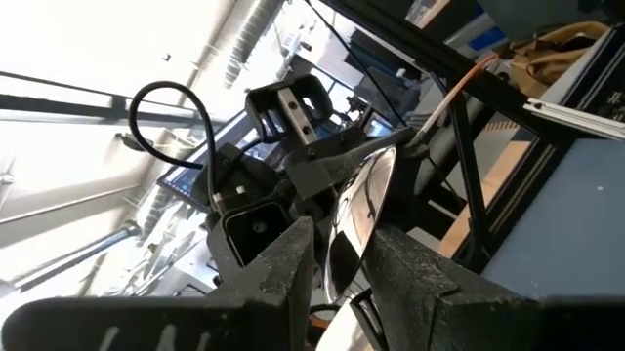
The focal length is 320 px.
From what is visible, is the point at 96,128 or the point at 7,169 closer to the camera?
the point at 7,169

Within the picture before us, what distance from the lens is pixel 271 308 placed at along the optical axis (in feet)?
0.165

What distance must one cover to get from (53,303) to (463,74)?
23.07 inches

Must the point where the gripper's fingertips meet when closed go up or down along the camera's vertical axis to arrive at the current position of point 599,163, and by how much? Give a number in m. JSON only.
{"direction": "up", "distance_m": 0.042}

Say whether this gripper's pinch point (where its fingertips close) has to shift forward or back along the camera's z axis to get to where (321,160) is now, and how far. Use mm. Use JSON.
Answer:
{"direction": "forward", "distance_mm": 91}

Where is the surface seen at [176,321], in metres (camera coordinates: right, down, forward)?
(-0.016, 0.016, 0.035)

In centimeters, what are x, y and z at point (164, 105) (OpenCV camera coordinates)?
(-120.2, -58.5, 250.9)

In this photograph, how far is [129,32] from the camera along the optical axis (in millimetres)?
2755

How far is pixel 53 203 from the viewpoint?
9.999 feet

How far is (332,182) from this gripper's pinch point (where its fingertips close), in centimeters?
8.1

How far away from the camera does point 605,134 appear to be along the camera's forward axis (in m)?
0.456

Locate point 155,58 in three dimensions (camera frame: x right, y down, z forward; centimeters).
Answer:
(-165.0, -125.4, 324.7)

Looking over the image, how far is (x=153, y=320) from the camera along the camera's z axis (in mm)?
35

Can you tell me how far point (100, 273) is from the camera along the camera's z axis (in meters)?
4.395

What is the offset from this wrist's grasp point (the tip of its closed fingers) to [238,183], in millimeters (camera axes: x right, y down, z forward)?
(-74, -15, 157)

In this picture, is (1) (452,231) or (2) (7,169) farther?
(2) (7,169)

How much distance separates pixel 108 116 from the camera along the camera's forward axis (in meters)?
1.878

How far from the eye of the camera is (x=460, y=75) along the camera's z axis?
0.519 meters

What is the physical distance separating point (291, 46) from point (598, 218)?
4.757 m

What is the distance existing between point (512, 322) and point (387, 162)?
7.1 cm

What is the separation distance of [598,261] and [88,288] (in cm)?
546.8

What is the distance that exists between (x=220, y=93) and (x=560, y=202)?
166.78 inches

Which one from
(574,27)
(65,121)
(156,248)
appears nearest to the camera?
(574,27)

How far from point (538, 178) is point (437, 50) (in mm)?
282

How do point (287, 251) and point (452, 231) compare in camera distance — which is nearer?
point (287, 251)

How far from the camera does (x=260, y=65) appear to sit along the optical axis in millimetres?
4405

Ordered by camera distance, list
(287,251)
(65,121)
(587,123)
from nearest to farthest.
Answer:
(287,251), (587,123), (65,121)
